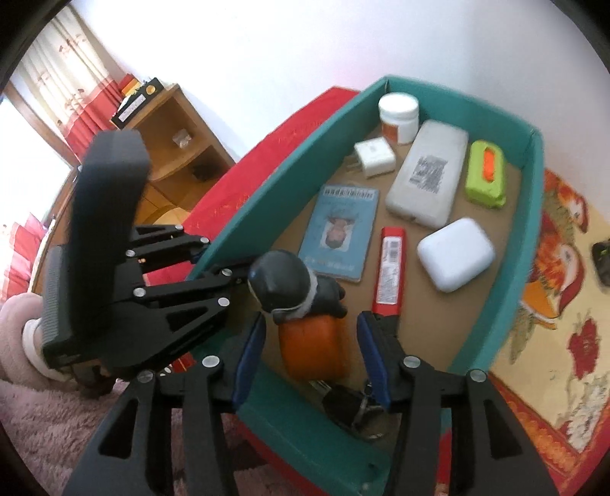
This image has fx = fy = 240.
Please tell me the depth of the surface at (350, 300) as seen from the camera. It's about 16.7cm away.
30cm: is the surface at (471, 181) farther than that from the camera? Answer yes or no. No.
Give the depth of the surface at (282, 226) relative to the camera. The camera is 20.3cm from the surface at (282, 226).
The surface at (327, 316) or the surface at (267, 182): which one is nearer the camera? The surface at (327, 316) is nearer.
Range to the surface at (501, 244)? 14.4cm from the camera.
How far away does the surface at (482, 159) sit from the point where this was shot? Looks like 15.9cm.
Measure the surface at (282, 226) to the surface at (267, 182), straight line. It comes to 4.4cm.
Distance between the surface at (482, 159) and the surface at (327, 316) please Around 19.8cm.
